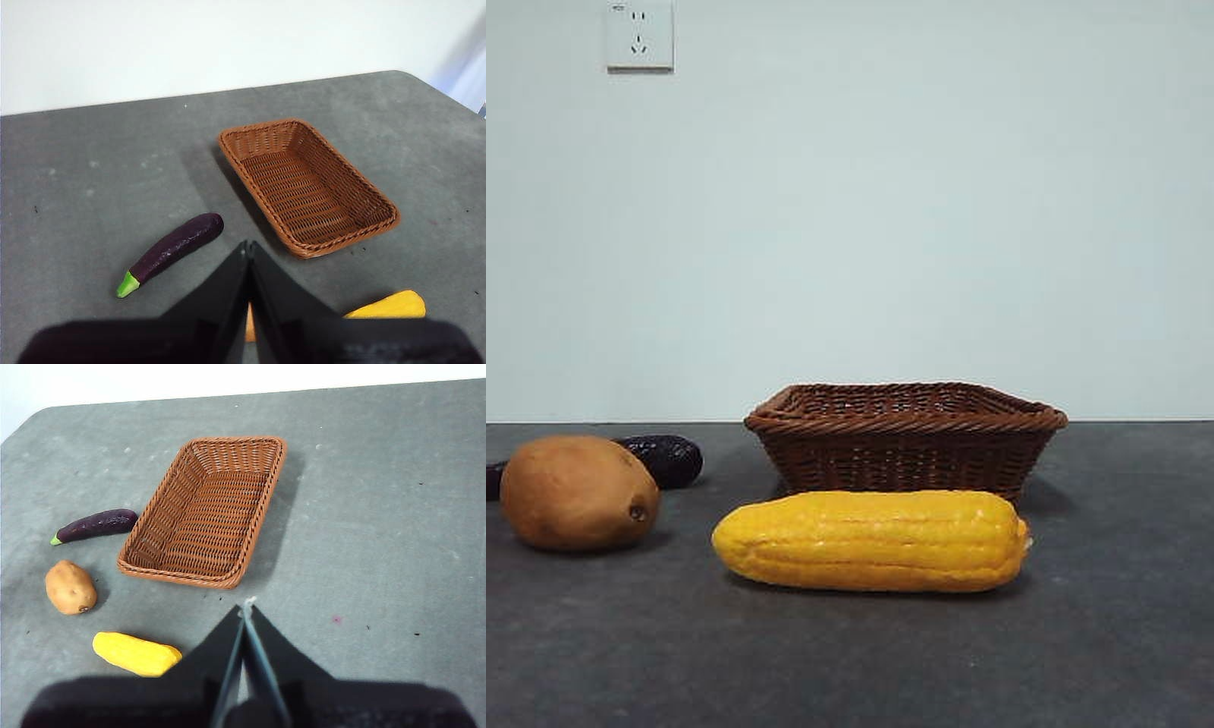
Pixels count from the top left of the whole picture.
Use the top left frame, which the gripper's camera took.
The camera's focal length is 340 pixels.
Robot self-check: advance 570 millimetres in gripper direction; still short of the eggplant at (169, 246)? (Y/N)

N.

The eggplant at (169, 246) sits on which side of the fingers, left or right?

Left.

